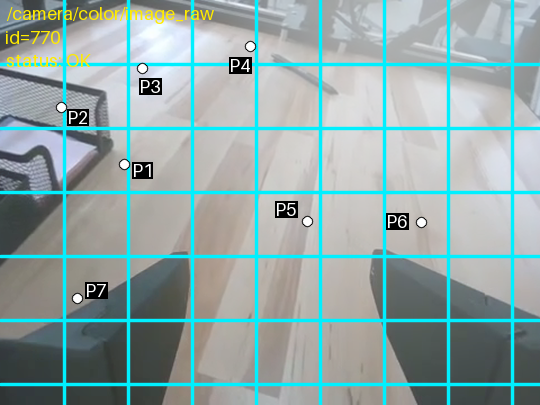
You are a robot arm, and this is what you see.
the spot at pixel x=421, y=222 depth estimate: 32.6 cm
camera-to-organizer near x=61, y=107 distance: 30.0 cm
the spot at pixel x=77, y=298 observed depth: 20.9 cm
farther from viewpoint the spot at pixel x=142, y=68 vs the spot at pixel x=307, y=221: The spot at pixel x=142, y=68
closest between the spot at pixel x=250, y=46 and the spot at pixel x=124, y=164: The spot at pixel x=124, y=164
